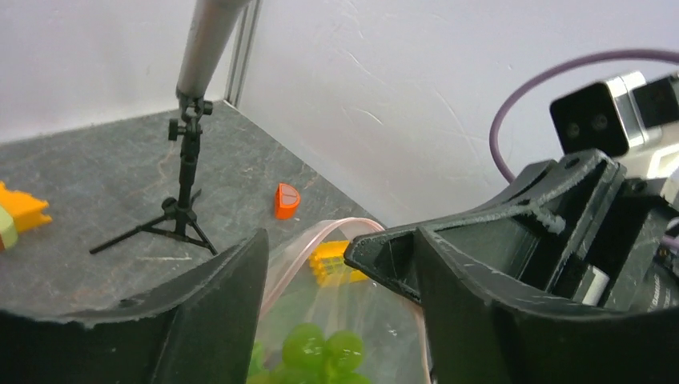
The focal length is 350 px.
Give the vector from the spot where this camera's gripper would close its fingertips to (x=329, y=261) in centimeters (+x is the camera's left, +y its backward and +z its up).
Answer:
(2.4, -42.7, -9.5)

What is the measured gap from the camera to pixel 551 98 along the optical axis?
1.699 feet

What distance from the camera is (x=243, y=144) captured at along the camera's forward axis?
74.5 cm

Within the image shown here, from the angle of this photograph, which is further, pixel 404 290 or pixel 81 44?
pixel 81 44

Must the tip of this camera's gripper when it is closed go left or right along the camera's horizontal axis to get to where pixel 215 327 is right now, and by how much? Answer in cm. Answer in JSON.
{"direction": "left", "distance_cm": 3.3}

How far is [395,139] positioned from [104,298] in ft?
1.734

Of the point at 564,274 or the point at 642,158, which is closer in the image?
the point at 564,274

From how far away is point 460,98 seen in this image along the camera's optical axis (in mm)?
590

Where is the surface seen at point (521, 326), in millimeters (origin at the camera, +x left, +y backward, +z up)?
(-33, -64, -25)

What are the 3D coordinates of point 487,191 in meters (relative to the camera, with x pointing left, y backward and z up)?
(-0.255, -0.620, 0.003)

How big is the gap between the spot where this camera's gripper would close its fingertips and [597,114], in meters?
0.150

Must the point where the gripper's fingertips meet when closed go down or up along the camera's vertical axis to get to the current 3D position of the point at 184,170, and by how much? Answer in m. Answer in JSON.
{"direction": "up", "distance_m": 0.046}

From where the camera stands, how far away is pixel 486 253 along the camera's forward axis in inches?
6.04

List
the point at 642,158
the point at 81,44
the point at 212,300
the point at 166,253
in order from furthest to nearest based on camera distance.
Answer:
the point at 81,44
the point at 166,253
the point at 642,158
the point at 212,300

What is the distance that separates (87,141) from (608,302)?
0.721 metres

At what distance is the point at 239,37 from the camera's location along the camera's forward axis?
0.780m

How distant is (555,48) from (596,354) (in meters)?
0.569

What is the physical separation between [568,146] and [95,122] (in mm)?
731

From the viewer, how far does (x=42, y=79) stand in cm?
53.6

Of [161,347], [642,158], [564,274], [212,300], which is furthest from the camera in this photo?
[642,158]

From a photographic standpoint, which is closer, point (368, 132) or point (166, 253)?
point (166, 253)

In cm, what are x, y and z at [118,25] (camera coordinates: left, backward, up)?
(37.9, -57.4, 28.2)

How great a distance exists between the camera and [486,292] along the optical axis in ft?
0.266

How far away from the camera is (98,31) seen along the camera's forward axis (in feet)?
1.826

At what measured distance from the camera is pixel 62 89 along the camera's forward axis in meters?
0.566

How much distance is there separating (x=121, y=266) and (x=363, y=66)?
0.520m

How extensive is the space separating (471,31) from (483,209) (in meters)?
0.478
